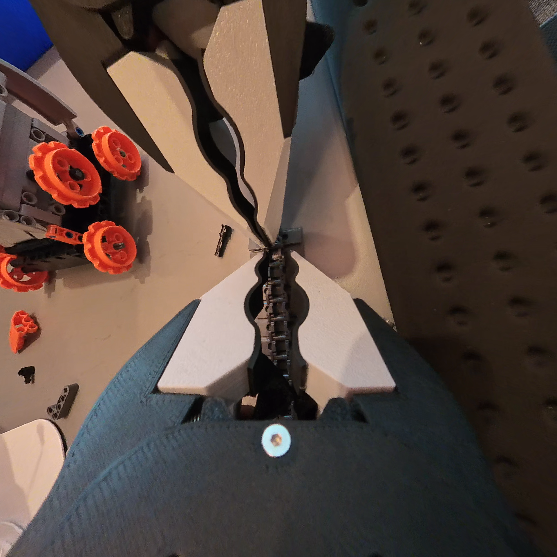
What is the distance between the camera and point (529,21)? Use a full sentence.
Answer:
From the viewpoint of this photo, point (529,21) is 116 millimeters away.
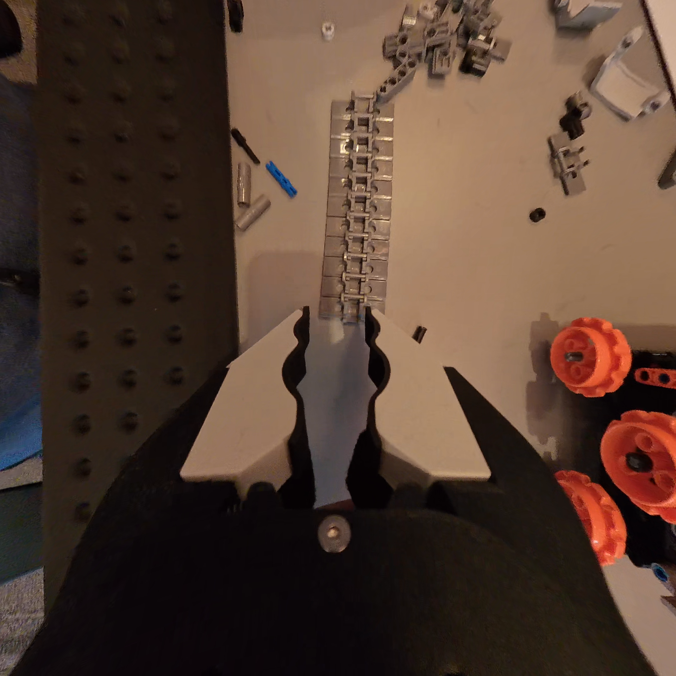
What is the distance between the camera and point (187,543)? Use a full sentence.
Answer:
From the viewpoint of this photo, point (187,543) is 48 millimeters away.
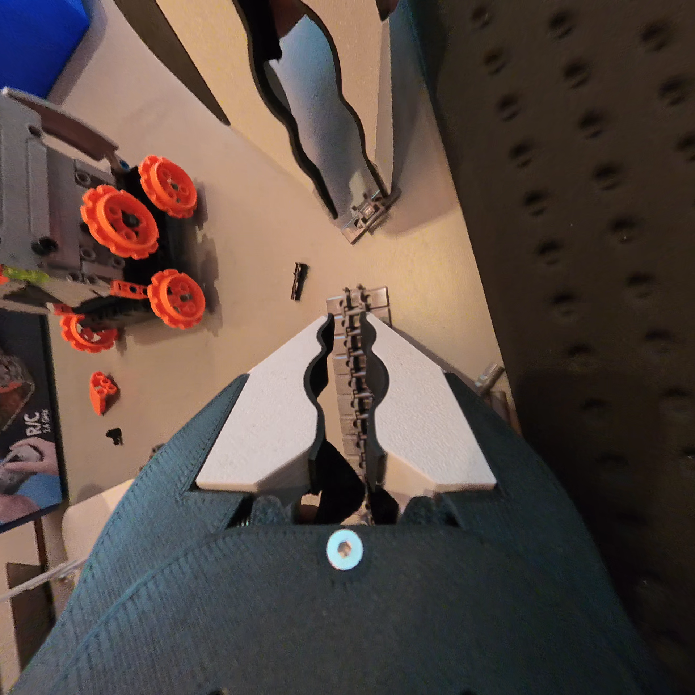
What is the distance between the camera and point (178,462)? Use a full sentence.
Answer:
From the viewpoint of this photo, point (178,462) is 68 millimeters away.
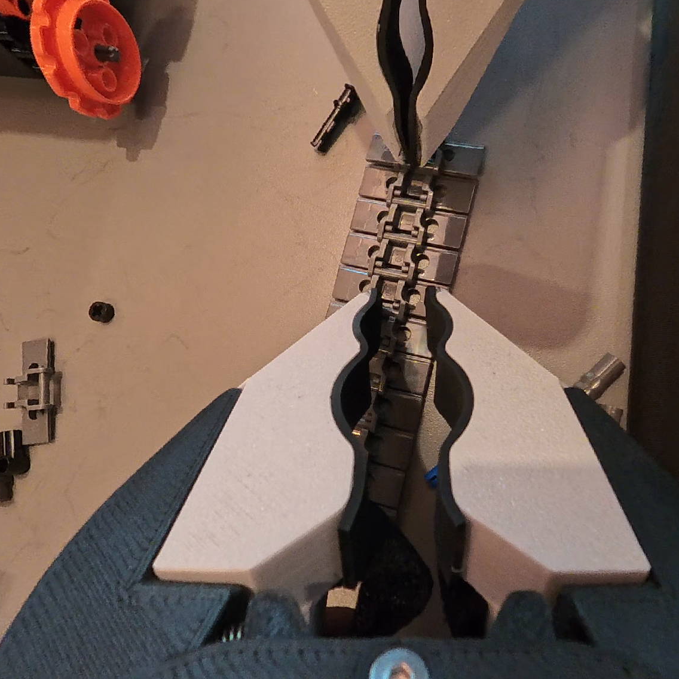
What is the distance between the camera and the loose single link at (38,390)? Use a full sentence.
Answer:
From the viewpoint of this photo, the loose single link at (38,390) is 194 millimeters away.
